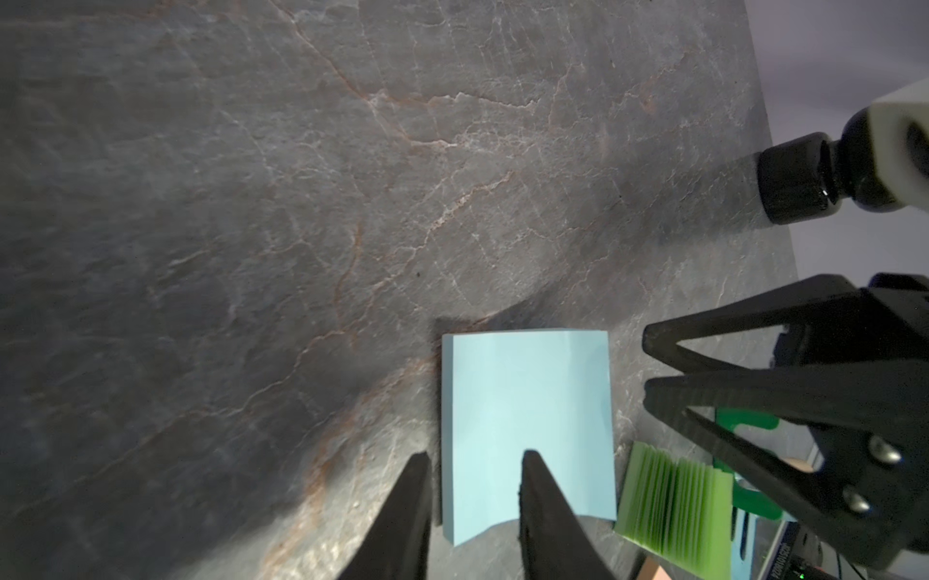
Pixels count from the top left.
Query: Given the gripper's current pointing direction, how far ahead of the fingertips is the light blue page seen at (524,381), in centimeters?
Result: around 5.3 centimeters
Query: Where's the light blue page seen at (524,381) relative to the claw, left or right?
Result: right
